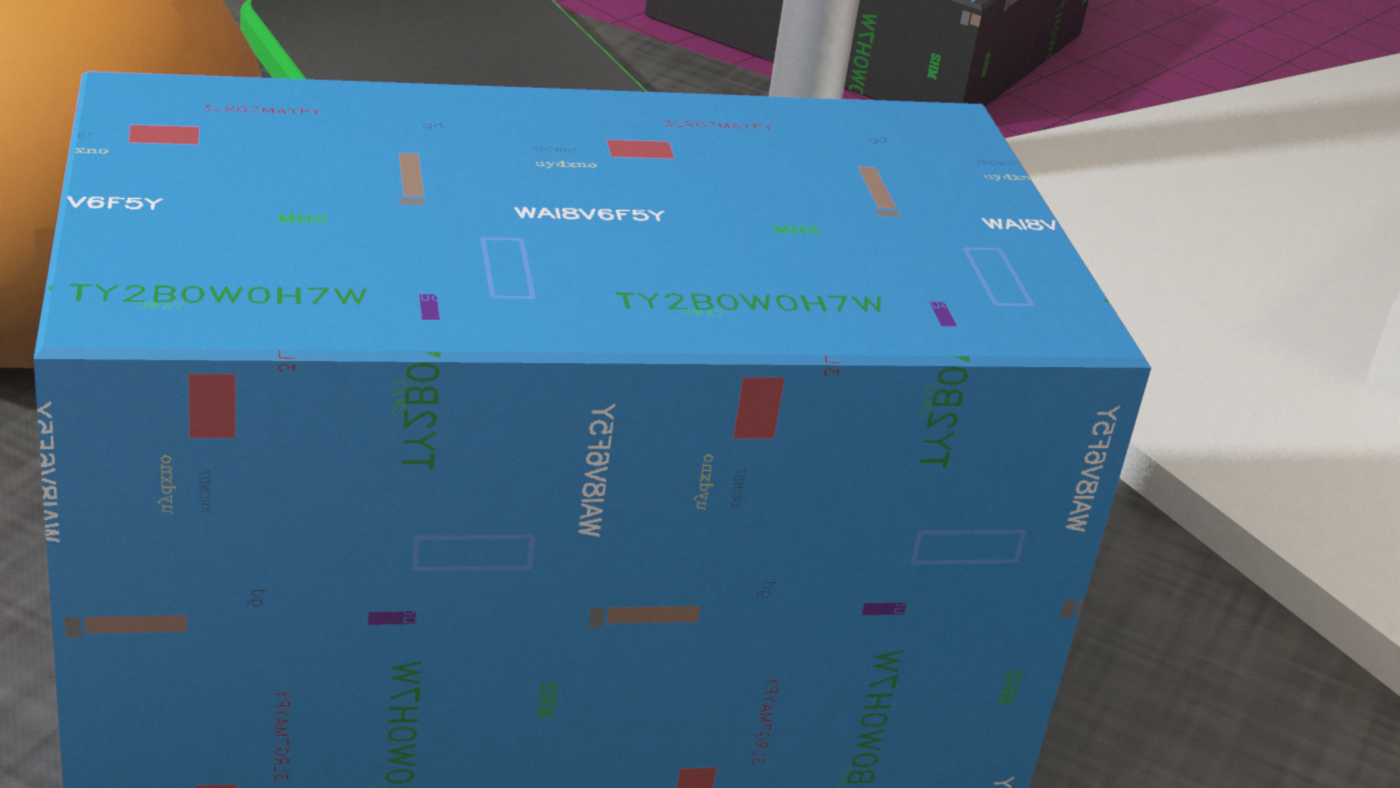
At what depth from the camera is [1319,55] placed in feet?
1.667

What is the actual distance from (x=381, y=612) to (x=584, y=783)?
1.49 inches

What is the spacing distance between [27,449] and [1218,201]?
23.7 cm

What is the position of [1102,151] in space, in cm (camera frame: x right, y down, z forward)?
(8.4, -5.1, 42.6)

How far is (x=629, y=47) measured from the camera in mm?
458

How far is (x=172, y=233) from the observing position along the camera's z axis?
224mm

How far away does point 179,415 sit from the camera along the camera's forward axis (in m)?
0.209

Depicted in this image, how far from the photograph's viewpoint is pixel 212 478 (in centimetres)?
21.4

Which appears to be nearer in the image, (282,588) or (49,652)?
(282,588)

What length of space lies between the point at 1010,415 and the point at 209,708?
9.7 centimetres

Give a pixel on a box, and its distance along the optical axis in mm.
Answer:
(563, 439), 219 mm

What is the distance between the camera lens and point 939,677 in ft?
0.817

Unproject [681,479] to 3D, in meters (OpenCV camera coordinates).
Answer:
(-0.002, 0.009, 0.225)

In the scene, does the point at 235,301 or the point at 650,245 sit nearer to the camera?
the point at 235,301

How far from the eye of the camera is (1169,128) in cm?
44.0

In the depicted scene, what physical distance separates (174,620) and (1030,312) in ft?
0.334

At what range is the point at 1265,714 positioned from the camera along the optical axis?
0.292 meters

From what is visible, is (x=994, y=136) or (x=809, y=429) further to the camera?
(x=994, y=136)
